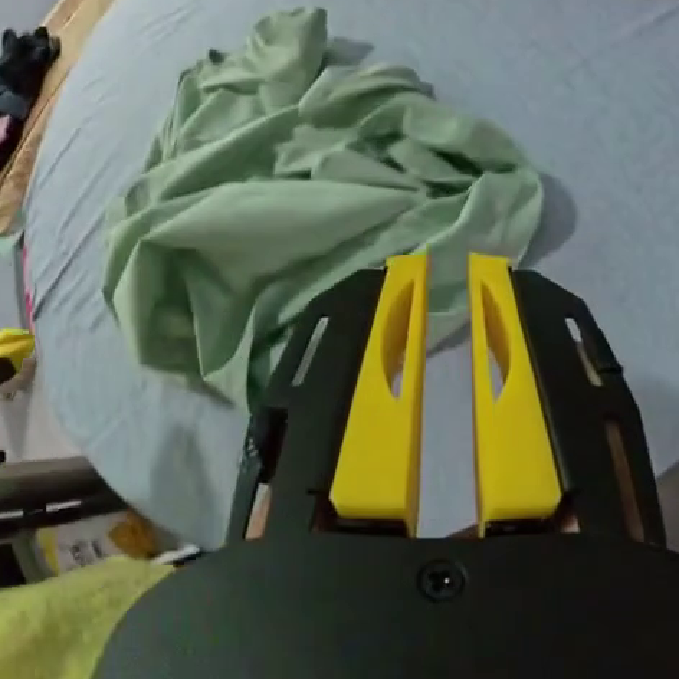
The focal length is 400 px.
### I need the actual distance from the surface at (461, 215) to the surface at (130, 236), not the on-screen one. Measure in mm.
373

### I'm trying to figure out if the surface at (461, 215) or the surface at (125, 307) is closer to the camera. Which?
surface at (461, 215)

### Estimate how far from the lens the surface at (147, 436) is. Measure in mm.
557

### The surface at (130, 236) and the surface at (655, 240): which of them is farther from the lens?
surface at (130, 236)

